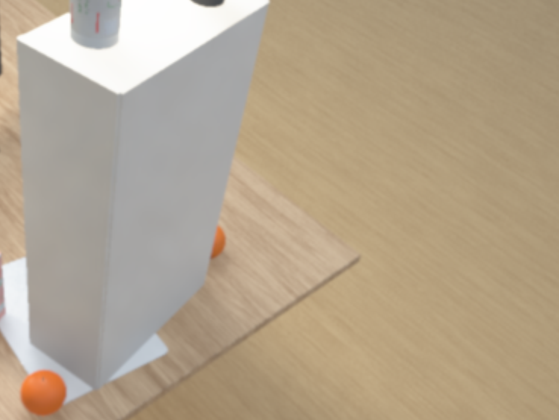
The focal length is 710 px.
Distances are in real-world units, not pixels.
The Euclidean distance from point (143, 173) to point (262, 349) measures 1.39 m.
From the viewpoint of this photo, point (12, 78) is 1.89 m away.
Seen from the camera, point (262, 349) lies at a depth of 2.28 m.
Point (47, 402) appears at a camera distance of 1.15 m.
